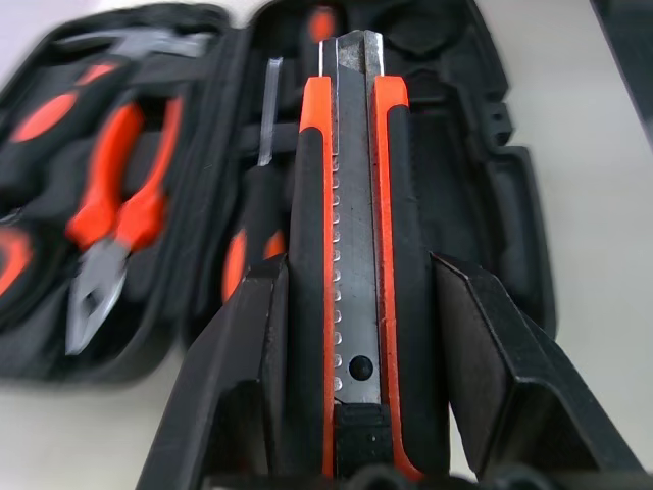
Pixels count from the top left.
Between the orange-and-black utility knife at <352, 256> and pixel <143, 114>, the one more in the foreground is the orange-and-black utility knife at <352, 256>.
Pixel <362, 176> appears at a camera distance of 9.6 cm.
The photo places pixel <338, 209> at a depth of 9.3 cm.
Seen from the camera, pixel <371, 201> lies at a depth of 9.2 cm.
